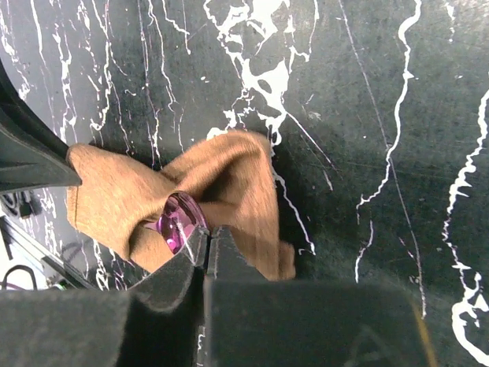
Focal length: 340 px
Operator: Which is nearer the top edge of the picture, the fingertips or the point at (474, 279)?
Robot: The fingertips are closer to the top edge than the point at (474, 279).
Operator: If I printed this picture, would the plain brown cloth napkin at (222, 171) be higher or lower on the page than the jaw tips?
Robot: The plain brown cloth napkin at (222, 171) is higher in the picture.
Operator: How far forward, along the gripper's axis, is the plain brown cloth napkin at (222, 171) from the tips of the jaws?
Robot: 4.7 centimeters more.
